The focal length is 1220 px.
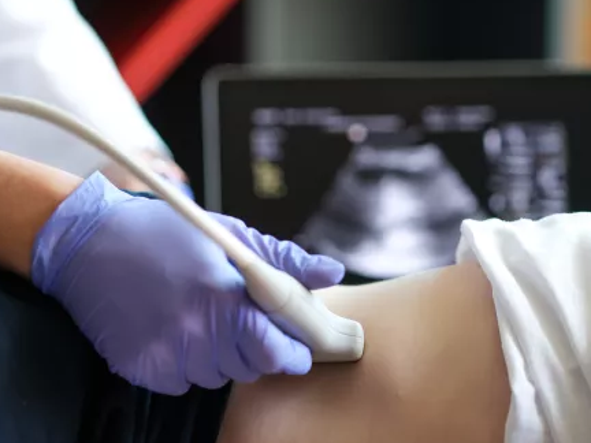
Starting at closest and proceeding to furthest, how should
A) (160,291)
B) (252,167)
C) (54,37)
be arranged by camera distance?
(160,291) < (54,37) < (252,167)

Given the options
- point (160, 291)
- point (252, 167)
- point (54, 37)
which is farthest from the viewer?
point (252, 167)

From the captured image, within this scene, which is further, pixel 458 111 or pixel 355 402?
pixel 458 111

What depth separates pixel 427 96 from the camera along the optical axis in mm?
1731

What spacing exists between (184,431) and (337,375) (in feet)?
0.36

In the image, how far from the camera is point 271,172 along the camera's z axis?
169 centimetres

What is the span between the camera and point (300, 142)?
1.70 metres

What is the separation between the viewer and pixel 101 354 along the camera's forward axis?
29.7 inches

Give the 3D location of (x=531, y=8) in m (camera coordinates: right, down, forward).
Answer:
(0.49, -0.45, 2.66)

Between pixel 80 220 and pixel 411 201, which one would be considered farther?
pixel 411 201

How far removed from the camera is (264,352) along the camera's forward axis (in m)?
0.73

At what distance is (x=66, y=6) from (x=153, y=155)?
229mm

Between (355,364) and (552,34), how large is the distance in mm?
1921

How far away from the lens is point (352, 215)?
5.64ft

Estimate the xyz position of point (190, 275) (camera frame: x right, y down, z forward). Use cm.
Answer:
(-6, 3, 74)

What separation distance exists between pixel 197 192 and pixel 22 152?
111 centimetres

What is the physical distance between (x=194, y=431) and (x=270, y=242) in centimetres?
14

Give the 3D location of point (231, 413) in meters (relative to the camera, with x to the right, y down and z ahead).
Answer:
(-0.04, 0.13, 0.83)

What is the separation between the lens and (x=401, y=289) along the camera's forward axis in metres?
0.87

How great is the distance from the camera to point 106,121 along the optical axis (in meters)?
1.21

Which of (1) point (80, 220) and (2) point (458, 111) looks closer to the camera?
(1) point (80, 220)

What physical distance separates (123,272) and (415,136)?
1.04 meters

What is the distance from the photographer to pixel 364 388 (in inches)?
31.8
